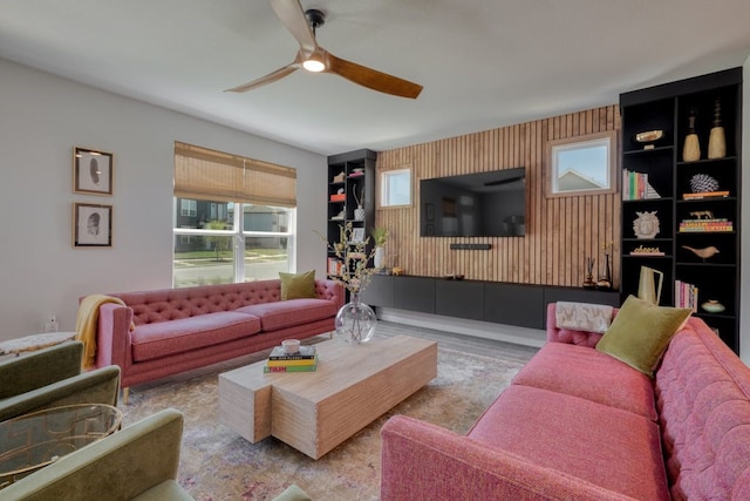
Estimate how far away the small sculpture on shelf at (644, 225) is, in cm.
343.4
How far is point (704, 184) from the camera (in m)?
3.201
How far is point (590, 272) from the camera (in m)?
3.873
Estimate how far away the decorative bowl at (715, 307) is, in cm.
312.5
